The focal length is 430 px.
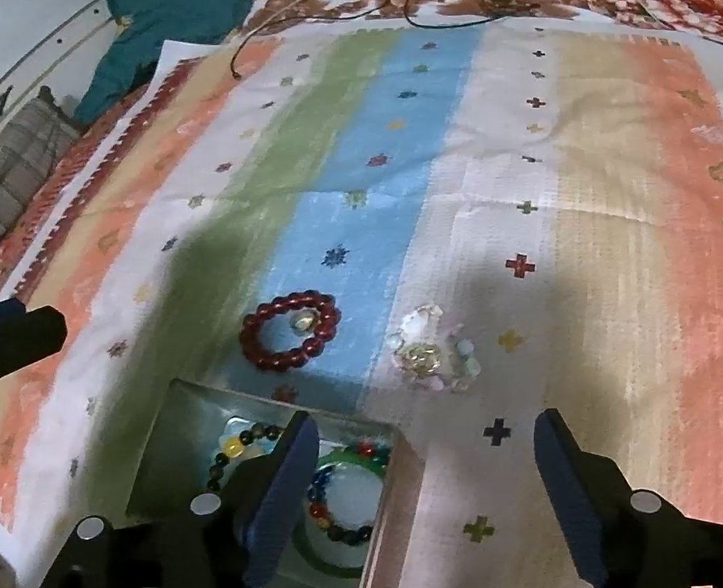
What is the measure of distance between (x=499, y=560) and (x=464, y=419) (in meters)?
0.09

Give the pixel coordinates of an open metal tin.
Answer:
(175, 454)

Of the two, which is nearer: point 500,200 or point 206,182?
point 500,200

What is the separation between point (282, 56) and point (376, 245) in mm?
465

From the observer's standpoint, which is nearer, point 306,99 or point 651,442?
point 651,442

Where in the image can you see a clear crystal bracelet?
[434,360]

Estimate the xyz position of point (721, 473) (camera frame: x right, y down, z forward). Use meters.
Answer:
(0.206, 0.104, 0.165)

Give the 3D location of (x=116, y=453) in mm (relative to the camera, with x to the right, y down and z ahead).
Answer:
(-202, 121, 285)

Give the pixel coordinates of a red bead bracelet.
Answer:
(268, 350)

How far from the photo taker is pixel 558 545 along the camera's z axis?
176 mm

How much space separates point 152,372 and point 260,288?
0.382ft

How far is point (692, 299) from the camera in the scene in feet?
0.75

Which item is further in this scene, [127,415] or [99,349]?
[99,349]

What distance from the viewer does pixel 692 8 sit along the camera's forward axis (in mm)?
436

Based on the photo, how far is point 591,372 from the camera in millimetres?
226

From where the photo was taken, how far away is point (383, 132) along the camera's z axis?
0.41 m

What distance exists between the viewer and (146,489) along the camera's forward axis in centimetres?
20.3

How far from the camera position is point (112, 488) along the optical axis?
26.8 cm

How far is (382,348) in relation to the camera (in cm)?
28.0

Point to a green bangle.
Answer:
(358, 462)

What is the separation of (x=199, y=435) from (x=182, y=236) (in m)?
0.23

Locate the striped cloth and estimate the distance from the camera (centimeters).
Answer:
(608, 253), 26.5 centimeters
